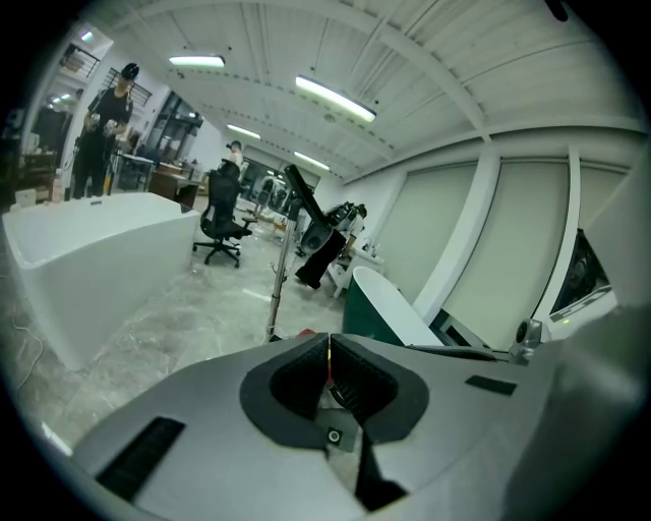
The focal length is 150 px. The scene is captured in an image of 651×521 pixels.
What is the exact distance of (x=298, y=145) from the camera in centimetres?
416.1

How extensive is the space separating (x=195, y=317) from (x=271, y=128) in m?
5.36

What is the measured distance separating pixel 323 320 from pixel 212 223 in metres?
1.62

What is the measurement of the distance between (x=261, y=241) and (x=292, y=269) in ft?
3.66

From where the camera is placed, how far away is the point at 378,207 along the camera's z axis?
2983mm

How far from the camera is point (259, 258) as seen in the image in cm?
229.9

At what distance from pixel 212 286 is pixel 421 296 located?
211.0cm

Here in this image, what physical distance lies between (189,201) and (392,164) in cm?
413.9

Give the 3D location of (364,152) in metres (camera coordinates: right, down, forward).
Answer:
(0.908, -2.628, 3.336)

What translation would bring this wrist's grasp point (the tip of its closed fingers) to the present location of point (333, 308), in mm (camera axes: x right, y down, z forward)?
(58, 612, 1828)

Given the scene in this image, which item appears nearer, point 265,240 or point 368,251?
point 368,251

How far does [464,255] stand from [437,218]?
2.501 feet

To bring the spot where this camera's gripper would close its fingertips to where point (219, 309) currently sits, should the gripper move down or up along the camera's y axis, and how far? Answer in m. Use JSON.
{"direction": "down", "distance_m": 0.370}

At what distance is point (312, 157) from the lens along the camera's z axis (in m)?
4.33

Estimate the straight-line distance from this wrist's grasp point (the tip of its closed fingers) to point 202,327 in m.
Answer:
1.22

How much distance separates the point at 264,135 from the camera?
12.772ft

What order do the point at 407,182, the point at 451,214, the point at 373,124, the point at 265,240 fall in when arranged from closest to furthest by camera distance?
the point at 451,214 < the point at 373,124 < the point at 407,182 < the point at 265,240

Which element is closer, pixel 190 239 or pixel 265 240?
pixel 190 239

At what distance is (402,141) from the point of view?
2270 mm

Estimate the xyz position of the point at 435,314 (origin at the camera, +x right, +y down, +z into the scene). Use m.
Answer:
(1.145, 0.610, 1.386)

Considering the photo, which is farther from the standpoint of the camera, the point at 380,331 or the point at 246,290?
the point at 246,290

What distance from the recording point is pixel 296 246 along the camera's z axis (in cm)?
390.7

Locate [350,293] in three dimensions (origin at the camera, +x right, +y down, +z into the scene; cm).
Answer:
(20.8, 33.5, 140.3)

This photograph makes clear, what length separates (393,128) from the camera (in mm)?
2042

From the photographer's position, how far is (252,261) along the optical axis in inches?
83.69

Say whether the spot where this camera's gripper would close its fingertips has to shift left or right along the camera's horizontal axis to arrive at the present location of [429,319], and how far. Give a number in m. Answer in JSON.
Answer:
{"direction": "right", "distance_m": 1.061}

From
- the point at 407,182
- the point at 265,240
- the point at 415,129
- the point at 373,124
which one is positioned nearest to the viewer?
the point at 415,129
